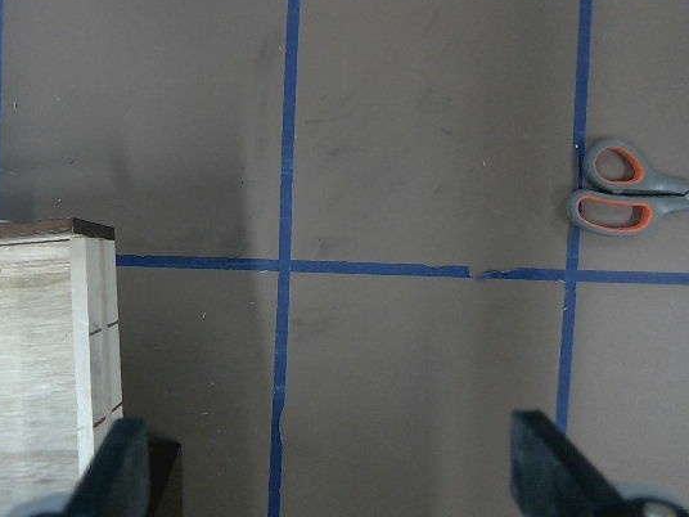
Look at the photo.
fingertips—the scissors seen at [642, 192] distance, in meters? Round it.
0.45 meters
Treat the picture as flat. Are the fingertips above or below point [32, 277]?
below
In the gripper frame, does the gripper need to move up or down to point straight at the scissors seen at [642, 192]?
up
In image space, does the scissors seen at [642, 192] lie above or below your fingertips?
above
